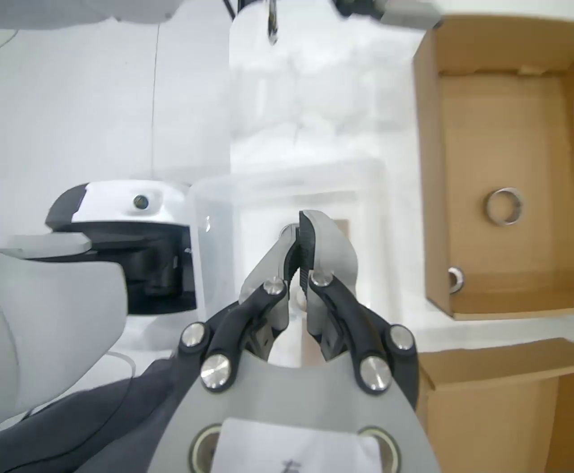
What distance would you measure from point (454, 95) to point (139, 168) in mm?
1350

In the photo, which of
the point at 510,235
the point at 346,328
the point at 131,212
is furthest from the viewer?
the point at 131,212

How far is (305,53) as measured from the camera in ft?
0.988

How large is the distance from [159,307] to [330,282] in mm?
809

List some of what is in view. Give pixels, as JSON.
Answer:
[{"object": "clear plastic tray", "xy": [210, 251]}, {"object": "metal ring", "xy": [503, 207]}]

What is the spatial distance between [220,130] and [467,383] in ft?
3.943

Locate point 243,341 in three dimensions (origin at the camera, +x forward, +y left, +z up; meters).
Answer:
(0.068, 0.017, -0.037)

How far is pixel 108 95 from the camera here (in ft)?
3.739

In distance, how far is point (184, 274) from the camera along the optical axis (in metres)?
0.789

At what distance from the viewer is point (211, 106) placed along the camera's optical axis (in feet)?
3.499

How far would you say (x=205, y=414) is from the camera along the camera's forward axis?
0.162ft

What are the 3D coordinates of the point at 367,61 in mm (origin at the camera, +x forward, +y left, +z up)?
(292, -97, 228)

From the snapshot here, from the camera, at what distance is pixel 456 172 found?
27.5 cm

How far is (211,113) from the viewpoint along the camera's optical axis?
106.6cm

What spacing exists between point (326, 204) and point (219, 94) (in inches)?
42.76

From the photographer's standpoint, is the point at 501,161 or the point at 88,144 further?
the point at 88,144

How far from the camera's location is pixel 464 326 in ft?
0.901
